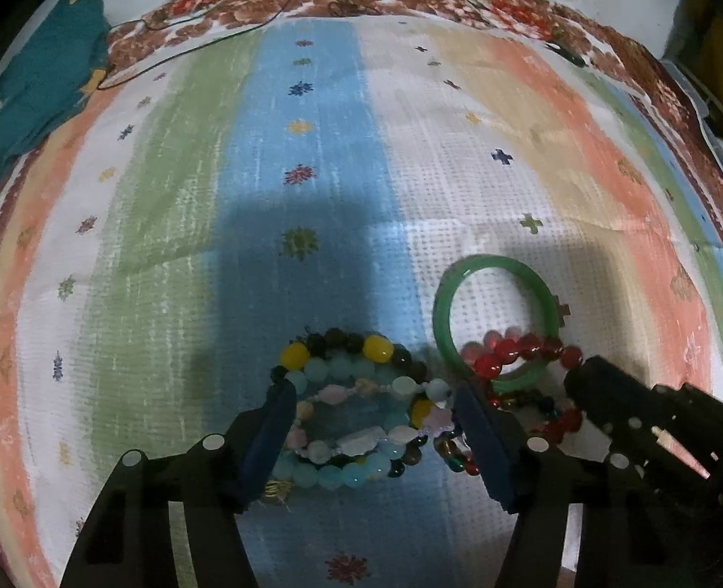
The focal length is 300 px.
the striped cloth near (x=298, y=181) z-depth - 18.0 centimeters
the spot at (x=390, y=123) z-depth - 20.3 centimeters
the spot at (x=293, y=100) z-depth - 21.5 centimeters
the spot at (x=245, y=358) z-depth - 14.0 centimeters
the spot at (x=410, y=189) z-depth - 17.8 centimeters
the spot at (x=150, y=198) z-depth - 17.6 centimeters
